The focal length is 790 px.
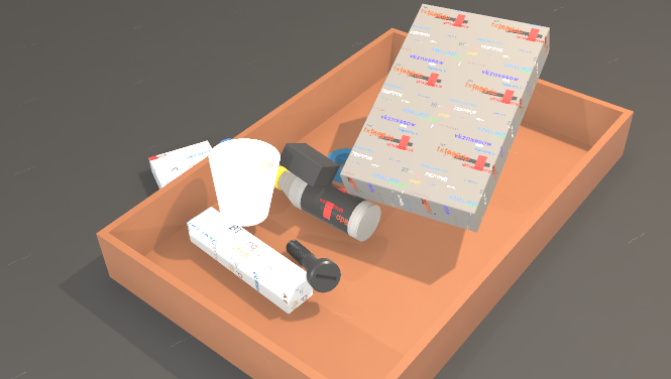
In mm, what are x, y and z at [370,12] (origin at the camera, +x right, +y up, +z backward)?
(66, 331, -1467)

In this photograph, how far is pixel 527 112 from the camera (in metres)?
1.177

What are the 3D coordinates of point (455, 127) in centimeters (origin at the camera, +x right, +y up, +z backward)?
(14.5, 7.5, -95.3)

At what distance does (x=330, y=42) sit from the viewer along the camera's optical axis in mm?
1389

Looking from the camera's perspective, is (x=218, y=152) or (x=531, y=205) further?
(x=531, y=205)

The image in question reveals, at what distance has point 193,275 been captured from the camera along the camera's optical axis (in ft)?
3.170

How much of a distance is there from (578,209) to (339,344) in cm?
38.3

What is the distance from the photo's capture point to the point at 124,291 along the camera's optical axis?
0.953m

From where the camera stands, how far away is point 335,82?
1.184 meters

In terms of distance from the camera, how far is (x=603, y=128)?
43.58 inches

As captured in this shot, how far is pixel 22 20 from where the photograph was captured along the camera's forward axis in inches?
58.84

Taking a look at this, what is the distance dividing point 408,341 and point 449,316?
85 mm

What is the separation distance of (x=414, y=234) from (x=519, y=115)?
198 millimetres

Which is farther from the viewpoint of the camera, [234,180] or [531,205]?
[531,205]

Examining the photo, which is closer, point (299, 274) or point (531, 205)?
point (299, 274)

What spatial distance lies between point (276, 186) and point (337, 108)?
0.719 ft

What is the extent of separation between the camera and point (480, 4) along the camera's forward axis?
1475mm

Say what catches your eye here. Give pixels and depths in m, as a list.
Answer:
- cup [244,191]: 0.939 m
- box [447,115]: 0.964 m
- bolt [317,269]: 0.881 m
